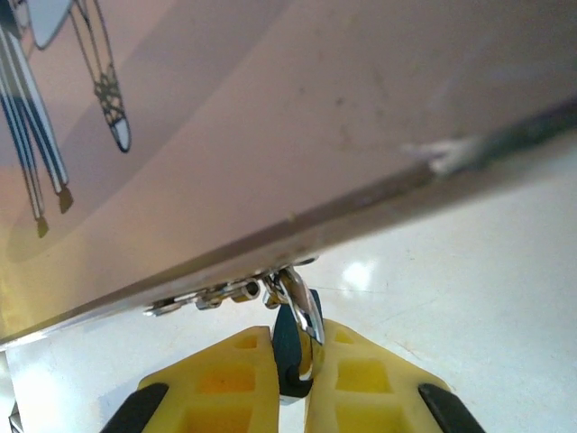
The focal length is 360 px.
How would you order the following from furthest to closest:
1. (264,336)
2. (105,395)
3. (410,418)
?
1. (105,395)
2. (264,336)
3. (410,418)

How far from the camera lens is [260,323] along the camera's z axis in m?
0.158

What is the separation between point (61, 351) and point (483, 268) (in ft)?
1.255

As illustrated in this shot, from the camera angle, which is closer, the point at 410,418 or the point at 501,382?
the point at 410,418

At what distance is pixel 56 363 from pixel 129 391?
0.155 m

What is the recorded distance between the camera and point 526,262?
92 mm

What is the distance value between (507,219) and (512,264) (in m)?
0.012

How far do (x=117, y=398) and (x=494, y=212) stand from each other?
0.977 feet

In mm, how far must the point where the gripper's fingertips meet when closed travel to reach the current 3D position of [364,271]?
40

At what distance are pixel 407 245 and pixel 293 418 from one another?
0.323ft

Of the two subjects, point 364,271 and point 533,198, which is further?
point 364,271

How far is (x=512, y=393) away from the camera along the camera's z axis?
0.325 ft

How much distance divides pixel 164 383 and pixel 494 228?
0.290 feet

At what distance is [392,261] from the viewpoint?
0.115 metres

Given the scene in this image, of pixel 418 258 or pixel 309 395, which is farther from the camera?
pixel 418 258

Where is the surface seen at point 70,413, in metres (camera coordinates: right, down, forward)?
(-0.219, 0.200, 0.356)

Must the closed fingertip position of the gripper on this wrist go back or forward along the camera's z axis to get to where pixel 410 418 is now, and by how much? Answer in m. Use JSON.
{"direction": "back", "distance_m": 0.039}

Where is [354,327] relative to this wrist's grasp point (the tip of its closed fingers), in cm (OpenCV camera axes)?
(2.3, 0.7, 3.4)

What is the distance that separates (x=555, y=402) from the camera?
9.3 cm

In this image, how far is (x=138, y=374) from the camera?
0.244m

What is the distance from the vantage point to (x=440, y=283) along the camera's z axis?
10.6cm

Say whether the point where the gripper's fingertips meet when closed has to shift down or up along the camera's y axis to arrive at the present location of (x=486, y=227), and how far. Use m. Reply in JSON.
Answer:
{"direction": "up", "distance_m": 0.031}

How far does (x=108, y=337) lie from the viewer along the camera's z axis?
26.4cm

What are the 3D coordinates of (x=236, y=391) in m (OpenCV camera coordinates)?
(-0.010, 0.035, 0.071)

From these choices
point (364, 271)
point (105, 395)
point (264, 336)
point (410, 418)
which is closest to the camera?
point (410, 418)

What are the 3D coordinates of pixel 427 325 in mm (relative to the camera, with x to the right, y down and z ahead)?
(44, 34, 111)

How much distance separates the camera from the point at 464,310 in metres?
0.103
